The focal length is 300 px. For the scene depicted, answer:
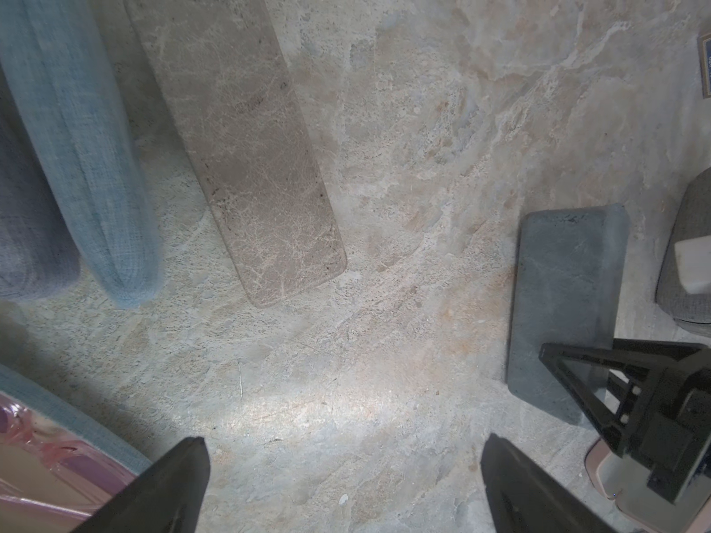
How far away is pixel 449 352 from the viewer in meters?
0.263

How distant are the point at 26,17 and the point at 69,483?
0.210 metres

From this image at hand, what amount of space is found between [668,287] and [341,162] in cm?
38.6

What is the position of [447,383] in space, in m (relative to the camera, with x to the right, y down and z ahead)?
(0.082, 0.098, 0.266)

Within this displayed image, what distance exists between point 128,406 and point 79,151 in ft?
0.477

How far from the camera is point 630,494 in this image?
35.1 centimetres

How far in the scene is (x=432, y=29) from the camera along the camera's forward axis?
22.5 centimetres

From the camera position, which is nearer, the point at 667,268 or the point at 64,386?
the point at 64,386

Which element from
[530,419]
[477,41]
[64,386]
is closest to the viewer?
[64,386]

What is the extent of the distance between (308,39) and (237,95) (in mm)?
73

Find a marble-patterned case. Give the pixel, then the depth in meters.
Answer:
[245, 161], 0.163 meters

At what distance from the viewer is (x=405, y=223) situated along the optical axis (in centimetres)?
23.5

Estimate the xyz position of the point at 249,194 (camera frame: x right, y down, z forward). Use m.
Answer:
(-0.059, -0.037, 0.165)

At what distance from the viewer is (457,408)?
0.273 metres

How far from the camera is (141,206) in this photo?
0.135m

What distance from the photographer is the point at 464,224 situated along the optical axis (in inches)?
9.98

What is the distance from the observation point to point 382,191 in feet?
0.742

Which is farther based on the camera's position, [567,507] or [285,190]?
[285,190]
